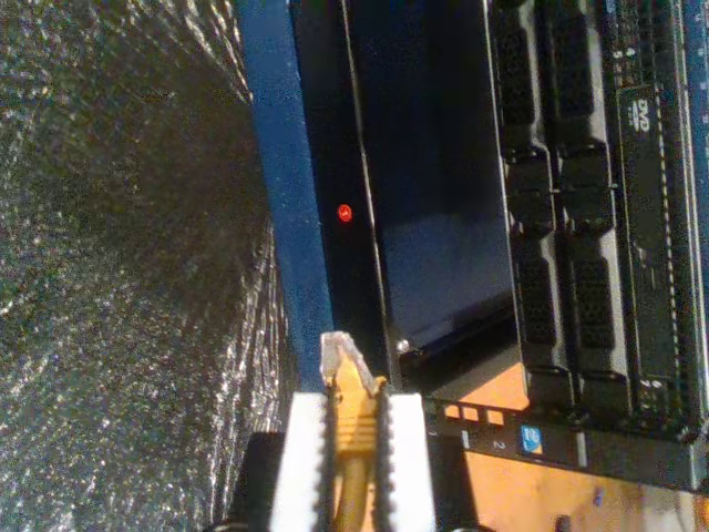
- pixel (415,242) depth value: 48.5 centimetres
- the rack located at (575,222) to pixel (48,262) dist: 23.0 centimetres
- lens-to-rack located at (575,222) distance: 32.0 centimetres
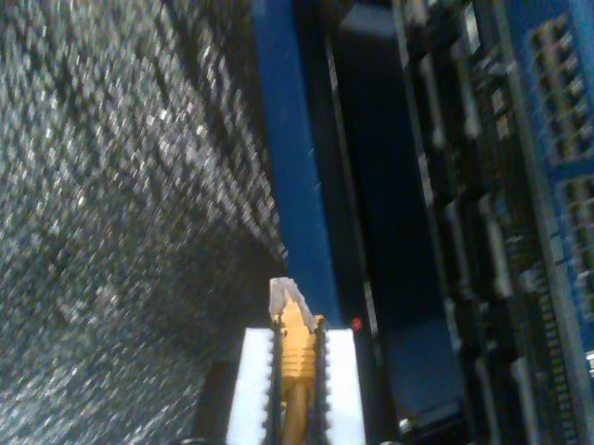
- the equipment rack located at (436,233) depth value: 41.4 centimetres
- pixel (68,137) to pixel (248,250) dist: 15.0 centimetres
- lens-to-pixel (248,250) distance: 43.5 centimetres
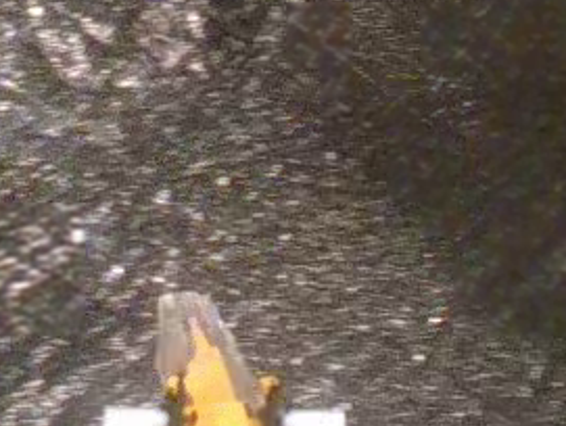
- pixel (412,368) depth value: 28.5 centimetres
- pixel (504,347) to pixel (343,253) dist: 4.6 centimetres
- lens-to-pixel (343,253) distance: 27.7 centimetres
